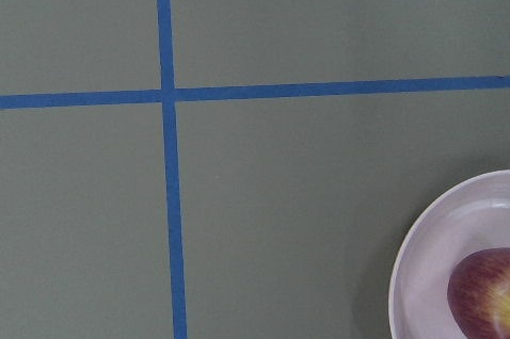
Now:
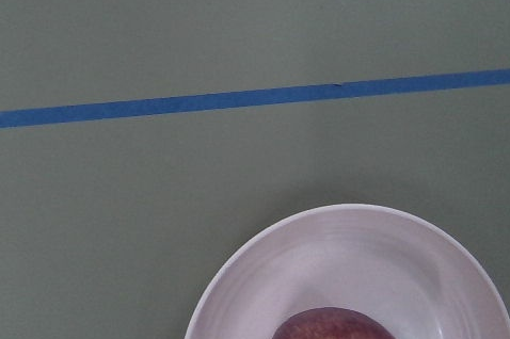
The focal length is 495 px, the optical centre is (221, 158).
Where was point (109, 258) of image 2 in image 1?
[324, 204]
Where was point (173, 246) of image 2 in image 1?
[372, 197]
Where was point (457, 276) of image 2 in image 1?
out of view
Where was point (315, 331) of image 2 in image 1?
[508, 258]
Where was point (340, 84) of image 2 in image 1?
[503, 77]
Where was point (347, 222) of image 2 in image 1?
out of view
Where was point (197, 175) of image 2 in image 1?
[392, 143]
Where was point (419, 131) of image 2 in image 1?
out of view
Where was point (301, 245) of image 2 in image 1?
[474, 201]
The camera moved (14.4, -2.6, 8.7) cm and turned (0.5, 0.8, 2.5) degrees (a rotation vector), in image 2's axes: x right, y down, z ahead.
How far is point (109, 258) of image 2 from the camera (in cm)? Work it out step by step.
Match in image 1: (324, 204)
Lens distortion: small
Corrected for the turn = (324, 204) rotated by (-0.5, -0.8, -2.5) degrees = (319, 204)
Shift in x = 319 − 109 = 210 px
Pixels from centre = 319 − 221 = 98 px
Depth = (focal length × move right − pixels from centre × move ahead) / shift = (495 × 14.4 − 98 × 8.7) / 210 = (7128 − 852.6) / 210 = 6275.4 / 210 = 29.9 cm
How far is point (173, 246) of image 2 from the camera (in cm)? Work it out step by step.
Match in image 1: (372, 197)
Lens distortion: small
Corrected for the turn = (372, 197) rotated by (-0.5, -0.8, -2.5) degrees = (366, 195)
Shift in x = 366 − 173 = 193 px
Pixels from centre = 366 − 221 = 145 px
Depth = (focal length × move right − pixels from centre × move ahead) / shift = (495 × 14.4 − 145 × 8.7) / 193 = (7128 − 1261.5) / 193 = 5866.5 / 193 = 30.4 cm
